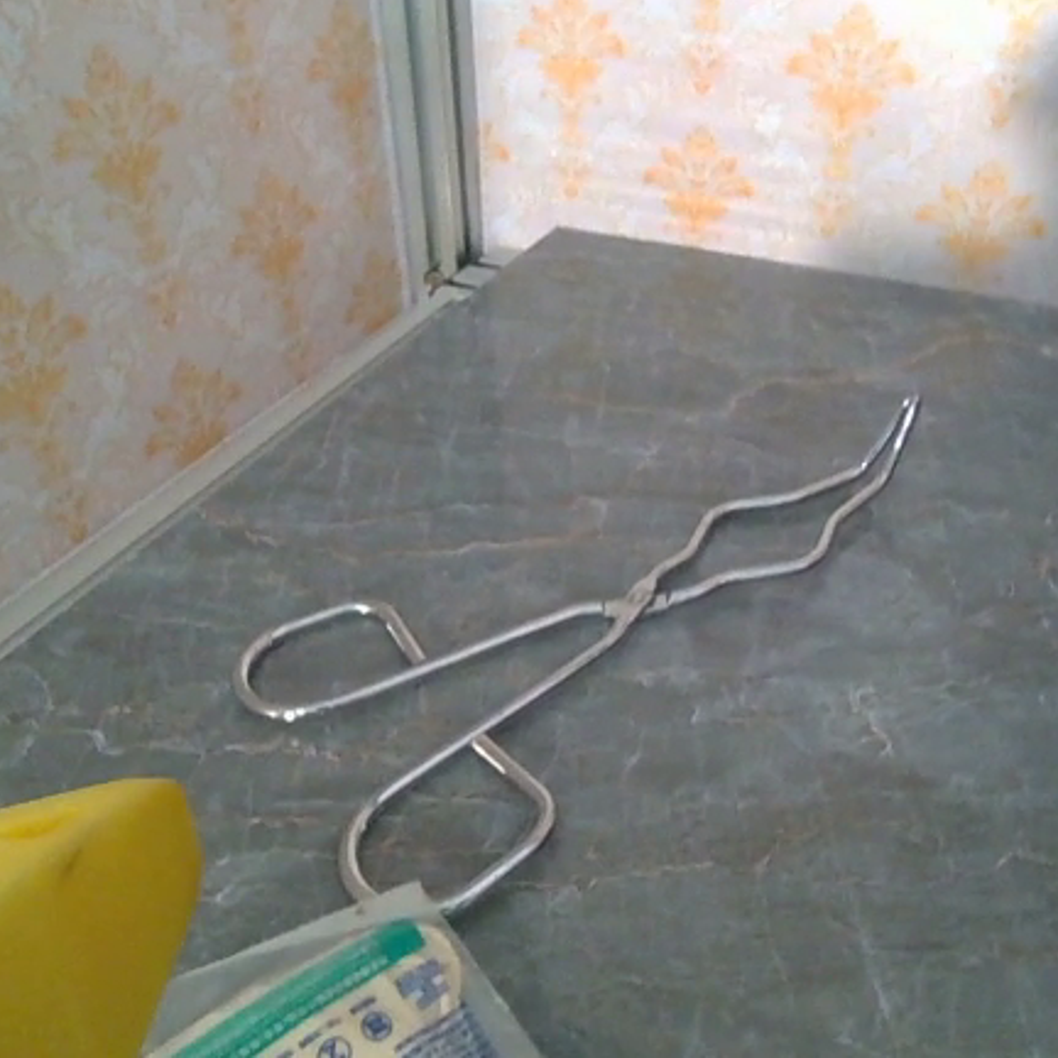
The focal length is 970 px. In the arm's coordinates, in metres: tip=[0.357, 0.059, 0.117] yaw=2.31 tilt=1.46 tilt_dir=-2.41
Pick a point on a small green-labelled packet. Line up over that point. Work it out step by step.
Small green-labelled packet: at (339, 997)
Where the gripper would land: below the picture
Gap right in the picture ≈ -0.053 m
Gap up in the picture ≈ 0.034 m
Picture right, in the arm's axes = (cos(yaw), sin(yaw)) = (cos(2.31), sin(2.31)) = (-0.674, 0.739)
Picture up, in the arm's axes = (-sin(yaw), cos(yaw)) = (-0.739, -0.674)
Move = gap right × picture right + gap up × picture up = -0.053 × (-0.674, 0.739) + 0.034 × (-0.739, -0.674) = (0.011, -0.062) m
New position = tip + move = (0.357, 0.059) + (0.011, -0.062) = (0.368, -0.003) m
Distance to move = √(0.011² + (-0.062)²) = 0.063 m
Lined up already (within 0.02 m)? 0.063 ≥ 0.02, so no
